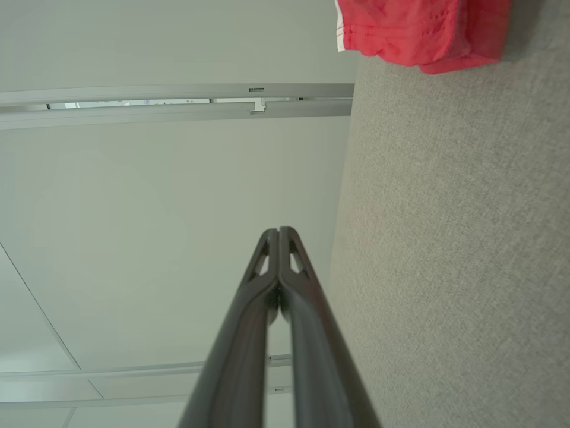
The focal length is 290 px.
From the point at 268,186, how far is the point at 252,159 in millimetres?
89

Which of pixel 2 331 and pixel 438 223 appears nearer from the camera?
pixel 438 223

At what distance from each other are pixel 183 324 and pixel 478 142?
1.03 meters

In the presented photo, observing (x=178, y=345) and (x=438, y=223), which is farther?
(x=178, y=345)

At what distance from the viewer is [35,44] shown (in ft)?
1.75

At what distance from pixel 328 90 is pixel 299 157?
167 mm

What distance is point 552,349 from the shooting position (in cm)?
13.0

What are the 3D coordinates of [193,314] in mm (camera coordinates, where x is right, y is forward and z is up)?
(-307, 971, -338)

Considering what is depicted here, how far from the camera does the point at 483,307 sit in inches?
6.59

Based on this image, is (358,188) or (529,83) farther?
(358,188)

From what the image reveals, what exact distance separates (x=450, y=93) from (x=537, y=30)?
0.190 feet

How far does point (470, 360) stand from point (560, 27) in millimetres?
175

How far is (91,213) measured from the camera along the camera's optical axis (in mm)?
723

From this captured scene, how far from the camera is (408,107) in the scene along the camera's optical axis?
232 millimetres

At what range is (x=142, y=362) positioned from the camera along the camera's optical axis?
106.0 centimetres

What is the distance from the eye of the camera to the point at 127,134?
642mm

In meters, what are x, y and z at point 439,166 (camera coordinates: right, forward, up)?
(0.102, 0.198, 0.031)

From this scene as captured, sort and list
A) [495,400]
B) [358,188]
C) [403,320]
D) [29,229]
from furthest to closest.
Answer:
[29,229], [358,188], [403,320], [495,400]

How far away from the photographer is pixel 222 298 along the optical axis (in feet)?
3.14

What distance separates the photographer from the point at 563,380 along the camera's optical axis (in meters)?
0.13

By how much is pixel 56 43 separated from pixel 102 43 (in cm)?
8.9

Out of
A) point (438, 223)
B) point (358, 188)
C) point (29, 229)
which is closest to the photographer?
point (438, 223)

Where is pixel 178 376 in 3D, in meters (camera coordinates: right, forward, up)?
(-0.419, 1.129, -0.643)
